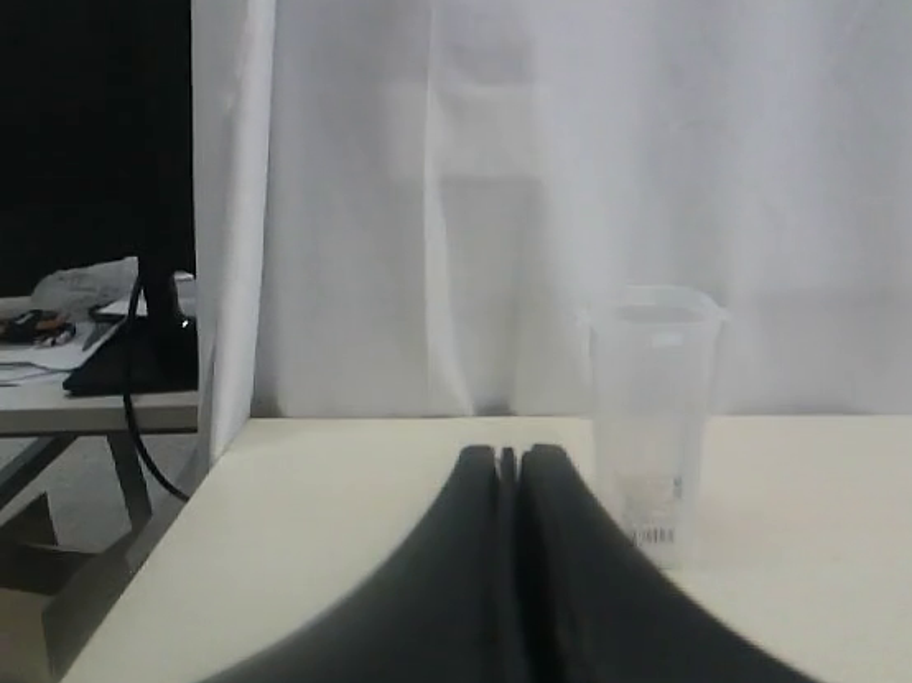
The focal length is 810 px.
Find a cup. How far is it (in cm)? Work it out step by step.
Position in the image: (652, 336)
Endpoints: (594, 416), (701, 431)
Size in pixels = sqrt((701 - 594)^2 + (431 - 416)^2) = 108 px
True size: about 6.5 cm
Depth = focal length * true size / size in pixels = 810 * 6.5 / 108 = 48.8 cm
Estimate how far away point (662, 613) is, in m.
0.071
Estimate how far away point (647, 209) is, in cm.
66.1
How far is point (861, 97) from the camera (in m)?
0.635
